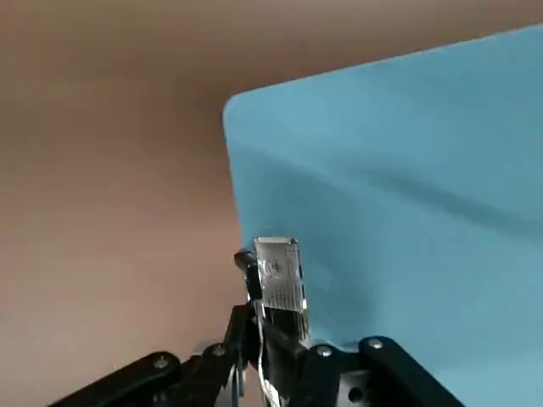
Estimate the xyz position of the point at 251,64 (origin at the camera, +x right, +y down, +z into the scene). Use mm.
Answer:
(-20, -132, 309)

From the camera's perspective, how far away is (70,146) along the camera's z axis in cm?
31.4

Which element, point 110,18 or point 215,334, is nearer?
point 110,18

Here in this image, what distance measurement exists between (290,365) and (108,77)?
30.9 centimetres

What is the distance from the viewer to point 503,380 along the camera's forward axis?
17.1 cm

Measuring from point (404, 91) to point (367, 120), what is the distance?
0.067ft

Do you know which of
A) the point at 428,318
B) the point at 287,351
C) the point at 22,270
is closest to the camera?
the point at 287,351

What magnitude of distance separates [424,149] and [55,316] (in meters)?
0.382

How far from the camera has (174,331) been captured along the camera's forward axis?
1.148 feet

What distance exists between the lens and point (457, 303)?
16.9cm

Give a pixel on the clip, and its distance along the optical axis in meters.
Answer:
(279, 272), 0.153 meters

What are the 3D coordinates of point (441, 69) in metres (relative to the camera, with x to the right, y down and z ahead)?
(0.077, -0.062, 0.148)

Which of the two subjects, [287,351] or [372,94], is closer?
[287,351]

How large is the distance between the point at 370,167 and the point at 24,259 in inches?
13.91

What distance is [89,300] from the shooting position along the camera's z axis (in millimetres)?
341

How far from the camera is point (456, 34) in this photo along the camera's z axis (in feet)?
1.015

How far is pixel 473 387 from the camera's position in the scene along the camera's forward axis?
0.172 metres

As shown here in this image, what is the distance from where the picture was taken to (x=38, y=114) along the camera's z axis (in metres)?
0.309

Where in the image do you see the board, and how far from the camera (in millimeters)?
(398, 195), 161 millimeters
